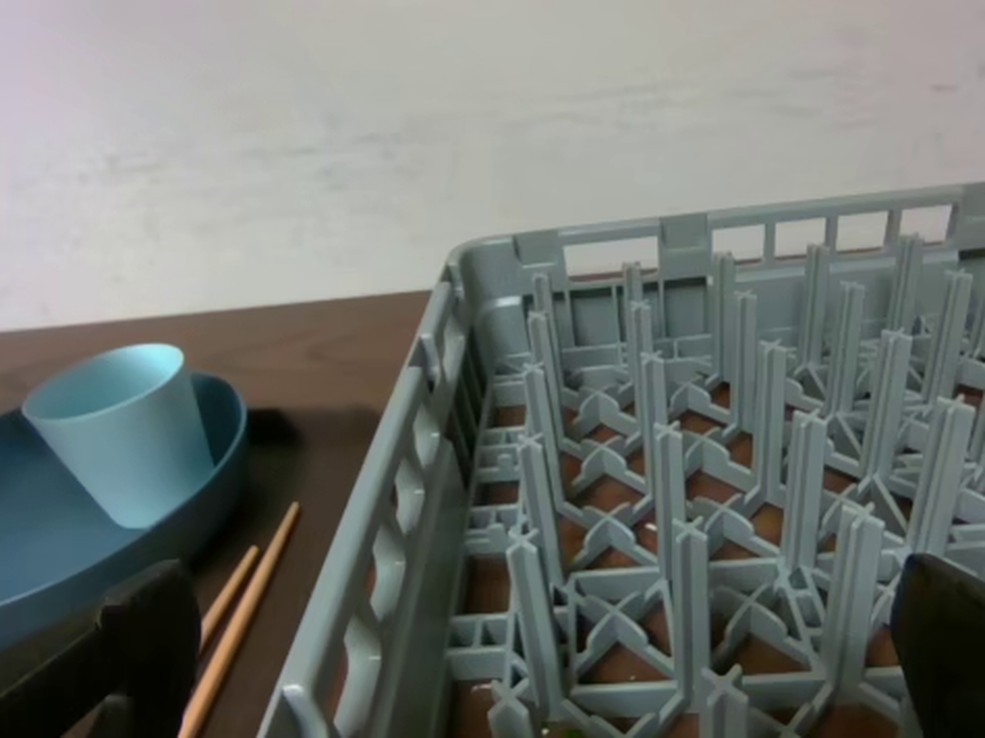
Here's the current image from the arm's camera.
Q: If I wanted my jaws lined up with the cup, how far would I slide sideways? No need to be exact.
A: 8 inches left.
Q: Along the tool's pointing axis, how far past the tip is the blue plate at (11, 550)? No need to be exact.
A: Around 9 inches.
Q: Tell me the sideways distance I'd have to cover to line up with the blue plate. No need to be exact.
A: 12 inches left.
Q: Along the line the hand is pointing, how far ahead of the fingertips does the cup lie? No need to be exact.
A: Around 8 inches.
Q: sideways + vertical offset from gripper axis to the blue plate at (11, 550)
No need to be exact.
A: 12 inches left, 7 inches down.
